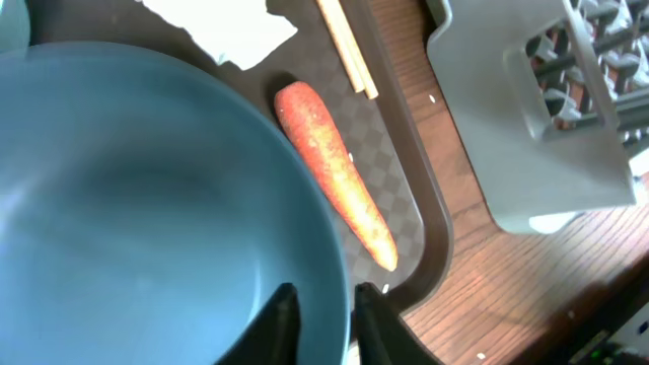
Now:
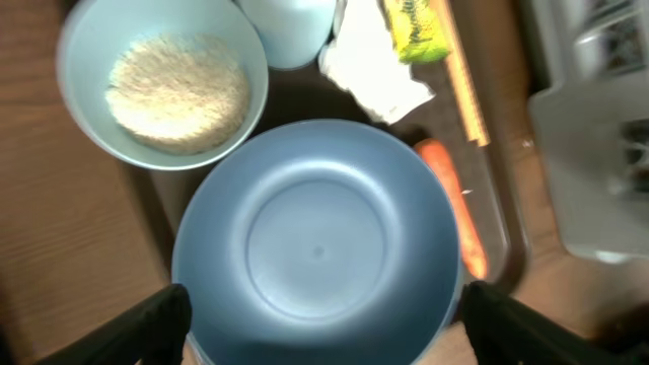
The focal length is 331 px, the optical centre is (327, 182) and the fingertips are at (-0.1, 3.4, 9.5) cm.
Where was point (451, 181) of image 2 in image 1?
[330, 134]
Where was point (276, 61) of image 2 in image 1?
out of view
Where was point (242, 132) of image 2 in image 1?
out of view
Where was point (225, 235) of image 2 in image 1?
out of view
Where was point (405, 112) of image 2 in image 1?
[263, 54]
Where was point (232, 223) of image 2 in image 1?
out of view
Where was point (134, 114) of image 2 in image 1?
out of view
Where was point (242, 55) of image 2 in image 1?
out of view
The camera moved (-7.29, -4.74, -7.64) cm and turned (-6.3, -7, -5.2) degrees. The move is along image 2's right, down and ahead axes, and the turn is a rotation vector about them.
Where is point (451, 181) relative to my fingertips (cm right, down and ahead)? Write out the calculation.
Match in image 1: (330, 134)
Lens distortion: small
Without the rotation = (330, 134) rotated by (6.3, 7, 5.2) degrees = (377, 98)
Disparity in y = 98 − 181 = -83 px
Pixels from centre = 98 − 182 = -84 px
Depth = (focal length × move down − pixels from centre × move ahead) / disparity = (331 × (-4.74) − (-84) × (-7.64)) / (-83) = (-1568.94 − 641.76) / (-83) = -2210.7 / (-83) = 26.6 cm
Right of the camera = (x − centre x) × depth / focal length = (451 − 327) × 26.6 / 331 = 10.0 cm
Down from the camera = (y − centre y) × depth / focal length = (181 − 182) × 26.6 / 331 = -0.1 cm
From the fingertips = (right, down, depth) − fingertips = (10.0, -0.1, 26.6) − (-0.1, 3.4, 9.5) = (10.1, -3.5, 17.1) cm
Between the fingers? no
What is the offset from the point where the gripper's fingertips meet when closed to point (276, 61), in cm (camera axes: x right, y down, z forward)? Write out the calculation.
Match in image 1: out of view, so can't triangulate
Depth by eye ≈ 24.9 cm
Right of the camera = (x − centre x) × depth / focal length = (276 − 327) × 24.9 / 331 = -3.8 cm
Down from the camera = (y − centre y) × depth / focal length = (61 − 182) × 24.9 / 331 = -9.1 cm
From the fingertips = (right, down, depth) − fingertips = (-3.8, -9.1, 24.9) − (-0.1, 3.4, 9.5) = (-3.7, -12.5, 15.4) cm
Between the fingers? no
